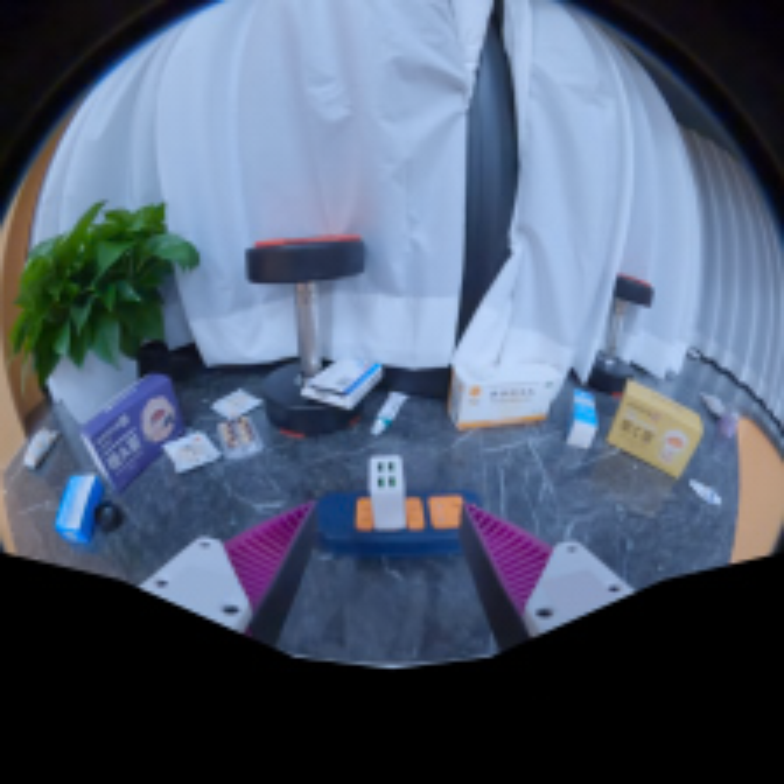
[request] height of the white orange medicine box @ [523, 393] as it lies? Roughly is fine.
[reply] approx. 8 cm
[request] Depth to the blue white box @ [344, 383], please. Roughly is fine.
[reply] approx. 41 cm
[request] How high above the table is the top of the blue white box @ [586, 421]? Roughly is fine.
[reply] approx. 4 cm
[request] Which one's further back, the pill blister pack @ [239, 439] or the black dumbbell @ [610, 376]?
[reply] the black dumbbell
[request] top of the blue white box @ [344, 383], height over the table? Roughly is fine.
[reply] approx. 8 cm
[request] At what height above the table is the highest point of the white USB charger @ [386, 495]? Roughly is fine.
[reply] approx. 9 cm
